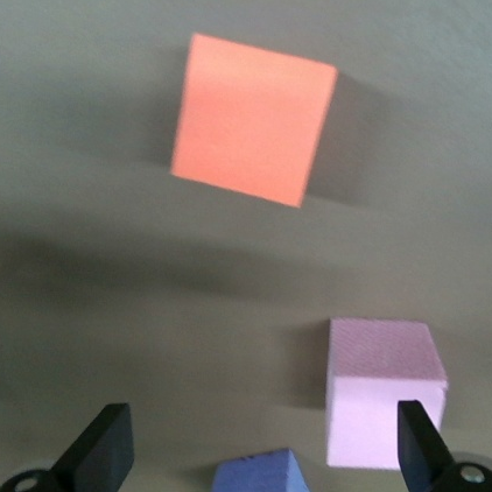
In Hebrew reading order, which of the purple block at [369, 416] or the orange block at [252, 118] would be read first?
the purple block
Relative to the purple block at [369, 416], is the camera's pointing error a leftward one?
yes
